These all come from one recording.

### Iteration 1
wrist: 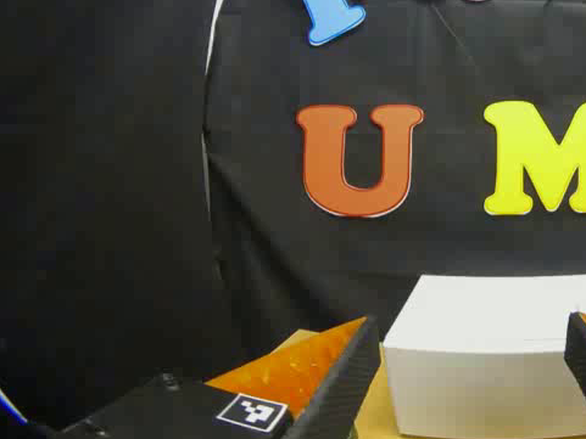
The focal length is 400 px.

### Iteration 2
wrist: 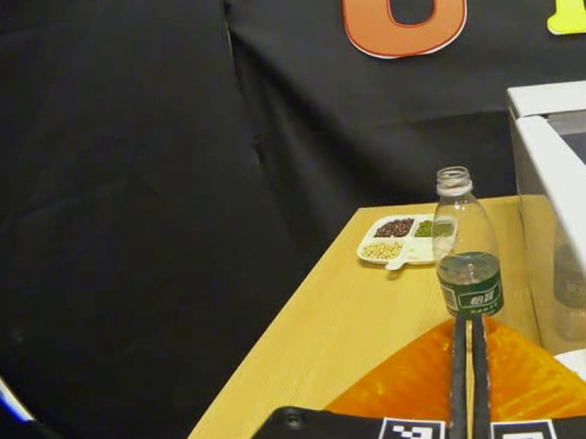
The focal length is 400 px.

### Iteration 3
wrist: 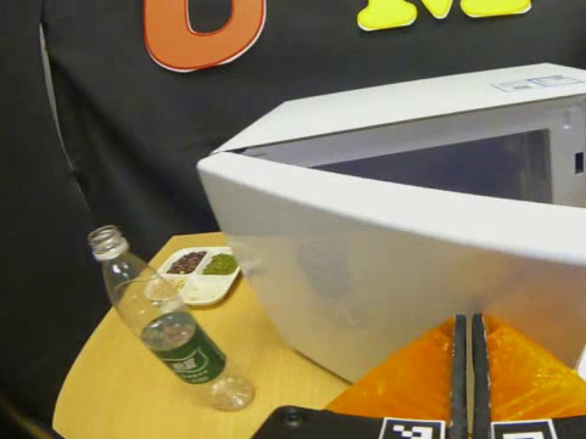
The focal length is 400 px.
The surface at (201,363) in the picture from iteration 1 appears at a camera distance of 1.008 meters.
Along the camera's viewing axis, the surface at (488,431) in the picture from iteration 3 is 0.069 meters out.
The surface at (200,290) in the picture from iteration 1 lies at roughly 1.009 meters from the camera.
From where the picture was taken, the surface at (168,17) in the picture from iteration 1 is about 0.836 meters away.
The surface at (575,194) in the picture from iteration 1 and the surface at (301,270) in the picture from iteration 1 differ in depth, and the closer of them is the surface at (575,194) in the picture from iteration 1.
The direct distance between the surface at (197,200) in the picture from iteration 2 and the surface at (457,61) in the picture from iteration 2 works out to 0.632 meters.
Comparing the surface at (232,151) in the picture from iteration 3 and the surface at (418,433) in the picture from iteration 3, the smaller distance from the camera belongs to the surface at (418,433) in the picture from iteration 3.
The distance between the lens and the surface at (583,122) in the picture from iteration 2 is 0.279 meters.
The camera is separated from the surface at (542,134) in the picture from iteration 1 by 0.712 meters.
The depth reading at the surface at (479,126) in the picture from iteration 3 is 0.270 meters.
